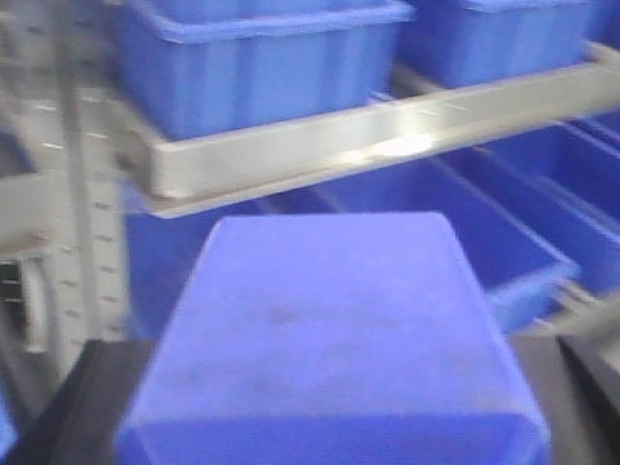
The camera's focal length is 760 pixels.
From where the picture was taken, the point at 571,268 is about 70 inches away.
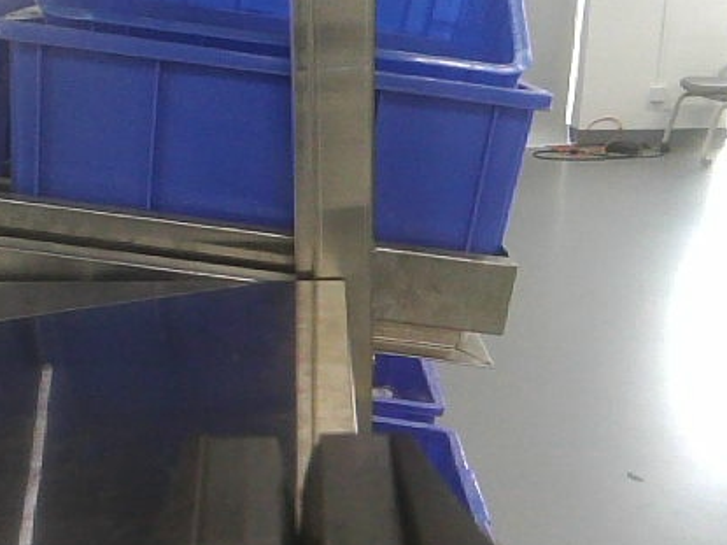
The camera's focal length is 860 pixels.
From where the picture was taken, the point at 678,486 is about 67 inches away.
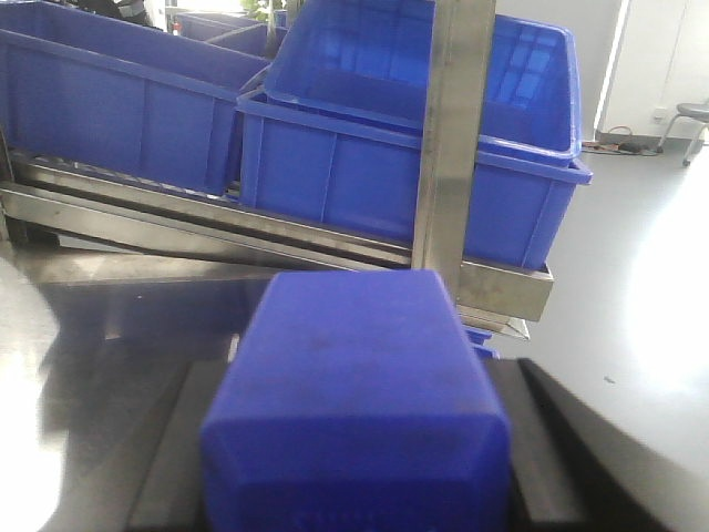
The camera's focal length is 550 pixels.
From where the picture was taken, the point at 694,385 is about 66 inches away.
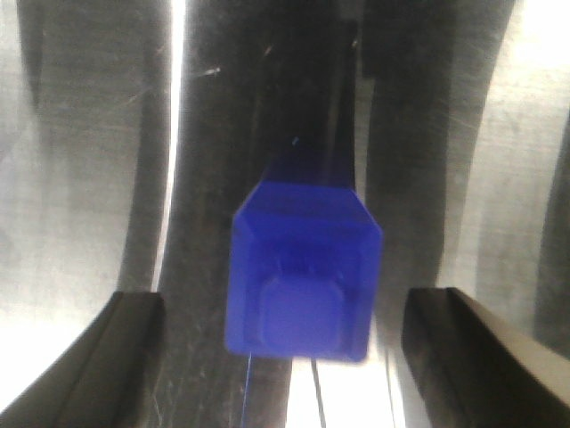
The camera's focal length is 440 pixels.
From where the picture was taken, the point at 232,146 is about 8 inches away.
